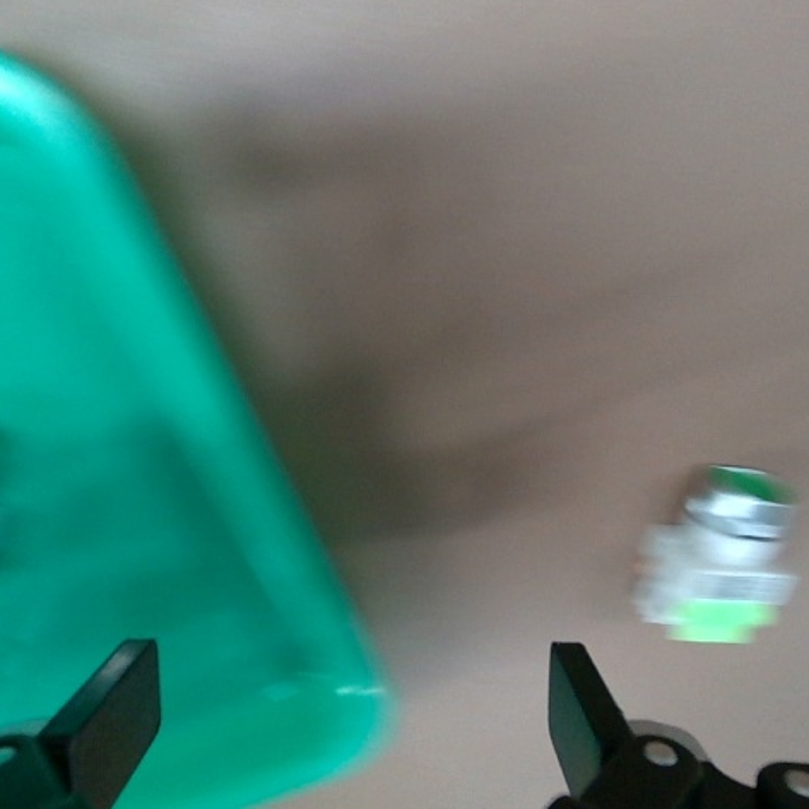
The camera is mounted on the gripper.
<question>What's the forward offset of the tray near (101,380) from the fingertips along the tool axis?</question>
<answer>4.3 cm.</answer>
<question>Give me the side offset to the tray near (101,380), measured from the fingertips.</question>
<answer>8.0 cm to the left.</answer>
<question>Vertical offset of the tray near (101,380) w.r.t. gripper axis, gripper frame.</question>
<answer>6.6 cm up.</answer>
